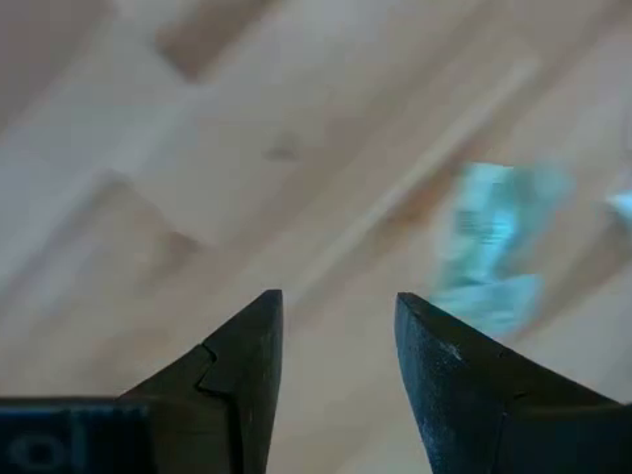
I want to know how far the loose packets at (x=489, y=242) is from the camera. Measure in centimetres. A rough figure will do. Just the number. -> 20
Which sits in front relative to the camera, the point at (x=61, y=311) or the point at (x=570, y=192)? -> point at (x=61, y=311)
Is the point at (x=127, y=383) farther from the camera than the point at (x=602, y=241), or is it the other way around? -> point at (x=602, y=241)
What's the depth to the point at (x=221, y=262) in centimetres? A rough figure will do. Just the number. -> 17
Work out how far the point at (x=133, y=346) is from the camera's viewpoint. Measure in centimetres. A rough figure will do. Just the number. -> 17
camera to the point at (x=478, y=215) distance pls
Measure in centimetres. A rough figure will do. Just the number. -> 19
